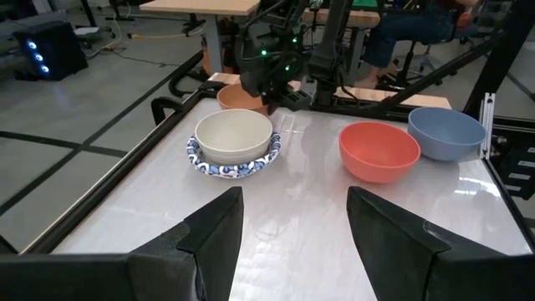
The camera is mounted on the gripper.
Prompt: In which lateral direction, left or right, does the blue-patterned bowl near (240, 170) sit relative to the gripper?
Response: left

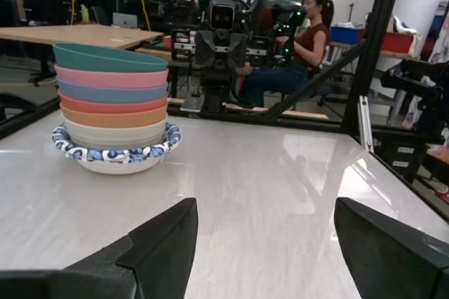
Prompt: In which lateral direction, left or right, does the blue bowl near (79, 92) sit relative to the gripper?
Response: left

